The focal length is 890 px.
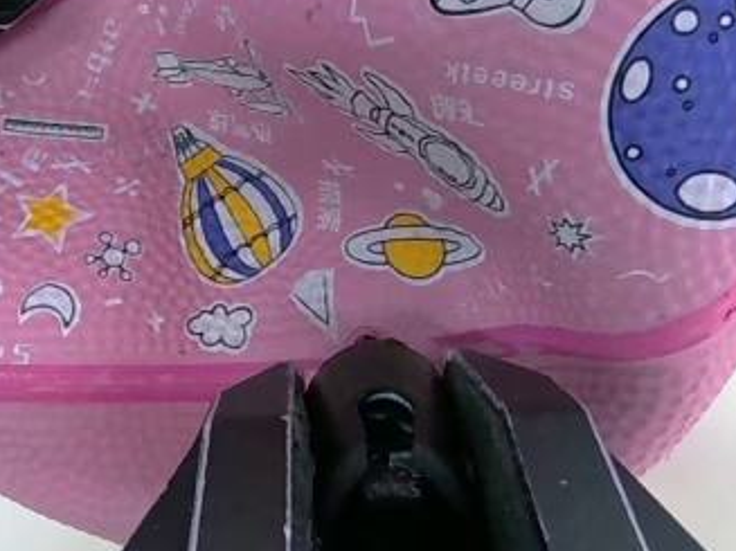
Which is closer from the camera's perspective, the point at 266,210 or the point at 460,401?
the point at 460,401

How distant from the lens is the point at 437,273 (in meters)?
0.107

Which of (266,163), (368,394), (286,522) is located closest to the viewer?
(286,522)

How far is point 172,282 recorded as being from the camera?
0.395ft

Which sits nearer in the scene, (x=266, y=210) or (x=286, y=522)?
(x=286, y=522)

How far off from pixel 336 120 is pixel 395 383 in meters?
0.033

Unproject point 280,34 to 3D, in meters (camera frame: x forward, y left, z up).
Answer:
(0.097, 0.010, 0.026)

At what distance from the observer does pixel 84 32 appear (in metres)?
0.112

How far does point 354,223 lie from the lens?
111 mm

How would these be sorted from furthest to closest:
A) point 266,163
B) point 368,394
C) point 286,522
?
1. point 266,163
2. point 368,394
3. point 286,522

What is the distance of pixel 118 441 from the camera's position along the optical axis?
124 millimetres

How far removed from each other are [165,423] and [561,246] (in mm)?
61

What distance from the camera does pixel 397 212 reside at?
108 mm

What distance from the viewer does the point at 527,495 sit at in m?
0.069

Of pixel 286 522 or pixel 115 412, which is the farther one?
pixel 115 412

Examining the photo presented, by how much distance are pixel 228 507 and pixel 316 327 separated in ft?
0.158

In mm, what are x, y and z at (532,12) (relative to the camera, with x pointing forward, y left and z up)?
(82, -15, 24)

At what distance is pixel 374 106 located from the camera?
0.097 meters

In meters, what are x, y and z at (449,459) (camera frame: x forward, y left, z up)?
(0.084, -0.008, -0.018)

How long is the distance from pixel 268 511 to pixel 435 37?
0.047 metres

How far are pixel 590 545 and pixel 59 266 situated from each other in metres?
0.086

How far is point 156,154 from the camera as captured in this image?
0.118 m

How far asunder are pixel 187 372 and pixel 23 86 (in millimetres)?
45
